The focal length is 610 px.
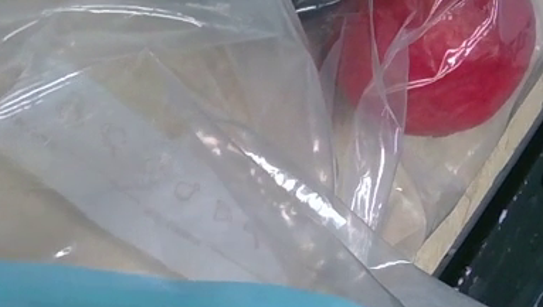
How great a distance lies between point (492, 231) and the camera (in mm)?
342

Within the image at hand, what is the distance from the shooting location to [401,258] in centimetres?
29.4

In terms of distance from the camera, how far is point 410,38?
0.22 m

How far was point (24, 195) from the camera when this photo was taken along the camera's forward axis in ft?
0.57

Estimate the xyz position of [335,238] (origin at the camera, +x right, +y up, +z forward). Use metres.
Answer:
(0.026, -0.036, 0.260)

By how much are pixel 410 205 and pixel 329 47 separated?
99 mm

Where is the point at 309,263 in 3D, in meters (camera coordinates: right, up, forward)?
(0.015, -0.046, 0.253)

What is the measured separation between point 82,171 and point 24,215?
0.073 feet

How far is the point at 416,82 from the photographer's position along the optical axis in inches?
8.79

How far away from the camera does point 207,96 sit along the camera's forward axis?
0.709 feet

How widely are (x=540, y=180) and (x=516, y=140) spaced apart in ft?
0.10

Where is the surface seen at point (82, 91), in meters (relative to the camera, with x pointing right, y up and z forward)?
(-0.058, 0.019, 0.185)

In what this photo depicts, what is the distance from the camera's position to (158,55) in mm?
202

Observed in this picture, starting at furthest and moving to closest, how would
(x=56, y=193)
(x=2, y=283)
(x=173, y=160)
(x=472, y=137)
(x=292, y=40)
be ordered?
(x=472, y=137)
(x=292, y=40)
(x=173, y=160)
(x=56, y=193)
(x=2, y=283)

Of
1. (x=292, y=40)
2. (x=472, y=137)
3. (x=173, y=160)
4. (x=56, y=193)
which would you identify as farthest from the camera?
(x=472, y=137)

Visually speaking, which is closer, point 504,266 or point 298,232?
point 298,232

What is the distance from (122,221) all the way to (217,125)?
0.05m

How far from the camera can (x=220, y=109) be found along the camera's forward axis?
0.722ft

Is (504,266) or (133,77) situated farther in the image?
(504,266)

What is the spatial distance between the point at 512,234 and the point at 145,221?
0.23m

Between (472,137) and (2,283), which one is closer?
(2,283)

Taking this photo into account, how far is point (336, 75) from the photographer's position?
24.1 cm

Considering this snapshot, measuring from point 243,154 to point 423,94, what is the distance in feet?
0.22
